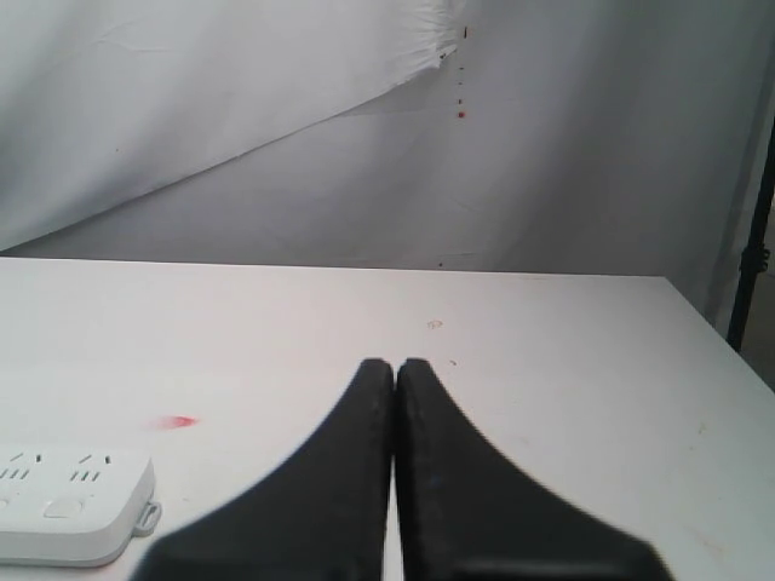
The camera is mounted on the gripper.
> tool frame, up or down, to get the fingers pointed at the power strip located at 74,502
Down.
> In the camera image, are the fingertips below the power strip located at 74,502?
No.
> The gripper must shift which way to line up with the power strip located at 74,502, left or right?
Left.
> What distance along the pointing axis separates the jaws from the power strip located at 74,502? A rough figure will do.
0.17m.
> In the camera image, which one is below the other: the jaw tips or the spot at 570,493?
The spot at 570,493.
